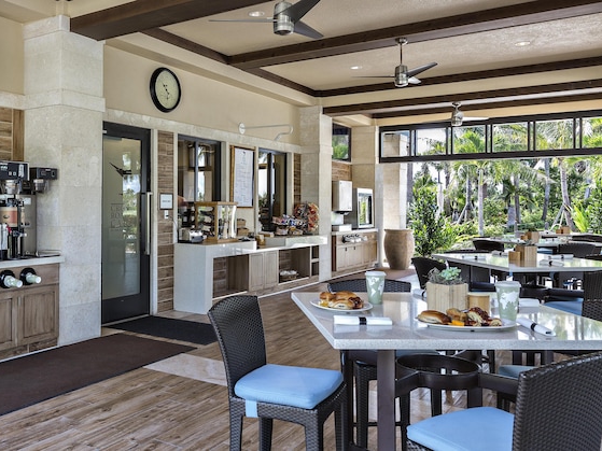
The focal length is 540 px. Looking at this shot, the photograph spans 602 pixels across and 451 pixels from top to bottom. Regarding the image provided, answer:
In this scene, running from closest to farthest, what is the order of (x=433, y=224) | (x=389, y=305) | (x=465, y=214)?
1. (x=389, y=305)
2. (x=433, y=224)
3. (x=465, y=214)

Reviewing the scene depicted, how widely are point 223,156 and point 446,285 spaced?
226 inches

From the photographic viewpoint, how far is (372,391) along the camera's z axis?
3789 millimetres

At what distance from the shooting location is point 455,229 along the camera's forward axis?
12361 millimetres

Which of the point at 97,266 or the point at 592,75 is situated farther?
the point at 592,75

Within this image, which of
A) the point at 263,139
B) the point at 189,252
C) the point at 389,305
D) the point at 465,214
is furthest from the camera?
the point at 465,214

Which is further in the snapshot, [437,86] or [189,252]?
[437,86]

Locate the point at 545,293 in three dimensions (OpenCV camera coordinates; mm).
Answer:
(2129, 591, 4683)

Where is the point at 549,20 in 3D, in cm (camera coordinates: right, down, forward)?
(259, -213, 559)

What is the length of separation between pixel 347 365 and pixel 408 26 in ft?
15.4

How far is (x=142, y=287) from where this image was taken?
6397 millimetres

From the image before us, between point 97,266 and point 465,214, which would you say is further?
point 465,214

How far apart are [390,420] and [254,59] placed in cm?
598

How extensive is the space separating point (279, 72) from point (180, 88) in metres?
1.94

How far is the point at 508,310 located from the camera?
2.18 meters

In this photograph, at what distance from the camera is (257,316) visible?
98.0 inches

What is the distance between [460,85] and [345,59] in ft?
7.02

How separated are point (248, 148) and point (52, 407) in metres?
5.28

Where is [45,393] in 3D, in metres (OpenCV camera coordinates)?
(-1.76, 1.16, 3.68)

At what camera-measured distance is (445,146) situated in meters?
11.3

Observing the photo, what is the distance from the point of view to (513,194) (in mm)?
17001

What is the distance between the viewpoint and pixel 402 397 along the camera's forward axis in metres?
2.71

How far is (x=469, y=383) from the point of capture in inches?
84.3
